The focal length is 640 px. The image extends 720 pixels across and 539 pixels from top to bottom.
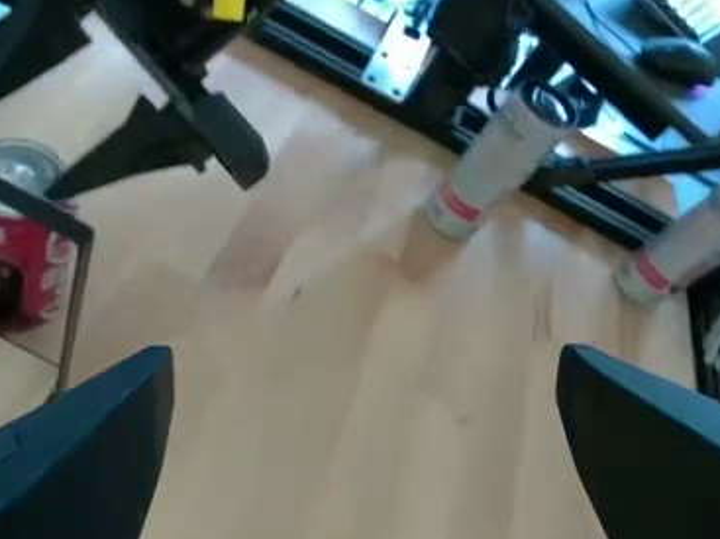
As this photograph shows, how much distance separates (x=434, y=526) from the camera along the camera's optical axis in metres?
0.449

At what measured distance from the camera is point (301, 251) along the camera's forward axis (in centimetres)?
53.5

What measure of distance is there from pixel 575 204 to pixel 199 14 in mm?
534

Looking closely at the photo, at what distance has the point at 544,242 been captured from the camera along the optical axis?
26.95 inches

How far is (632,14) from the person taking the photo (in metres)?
0.964

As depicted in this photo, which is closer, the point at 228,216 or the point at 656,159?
the point at 228,216

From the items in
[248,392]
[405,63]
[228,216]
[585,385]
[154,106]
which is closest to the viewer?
[585,385]

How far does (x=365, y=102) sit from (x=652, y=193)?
0.386m

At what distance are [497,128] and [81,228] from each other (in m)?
0.383

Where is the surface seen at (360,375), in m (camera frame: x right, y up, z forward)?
(-0.001, -0.081, 0.492)

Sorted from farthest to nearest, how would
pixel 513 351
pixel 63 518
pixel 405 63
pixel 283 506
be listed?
pixel 405 63, pixel 513 351, pixel 283 506, pixel 63 518

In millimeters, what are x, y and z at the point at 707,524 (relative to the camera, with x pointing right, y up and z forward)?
(39, -29, 75)

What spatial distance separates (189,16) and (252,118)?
30.9 cm

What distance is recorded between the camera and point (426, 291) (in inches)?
22.46

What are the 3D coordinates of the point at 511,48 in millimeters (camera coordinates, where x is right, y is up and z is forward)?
(143, 214, 623)

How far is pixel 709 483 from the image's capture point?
2.92 inches

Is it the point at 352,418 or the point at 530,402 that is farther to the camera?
the point at 530,402

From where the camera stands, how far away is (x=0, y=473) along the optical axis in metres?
0.061

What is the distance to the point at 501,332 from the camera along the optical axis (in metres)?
0.582

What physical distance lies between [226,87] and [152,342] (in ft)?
0.954

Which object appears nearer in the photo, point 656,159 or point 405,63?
point 656,159

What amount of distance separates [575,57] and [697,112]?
169mm

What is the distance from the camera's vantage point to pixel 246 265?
0.502 m
